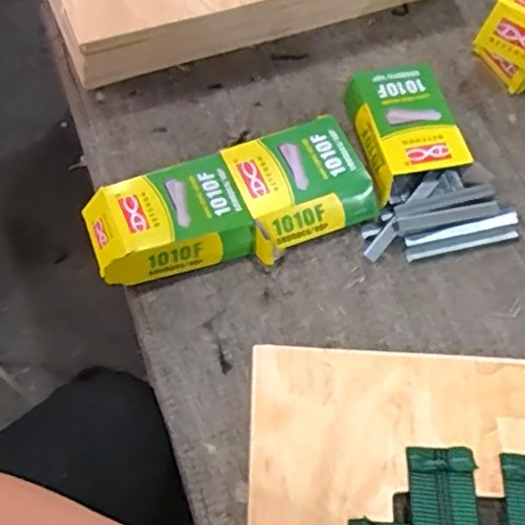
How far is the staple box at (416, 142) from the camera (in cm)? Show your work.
Edges: (375, 70), (423, 174)
Real span ≈ 10.2 cm
Span in pixels = √((423 - 375)² + (174 - 70)²) = 115 px
Focal length ≈ 640 px
Depth = focal length · real span / span in pixels = 640 · 10.2 / 115 = 56.8 cm
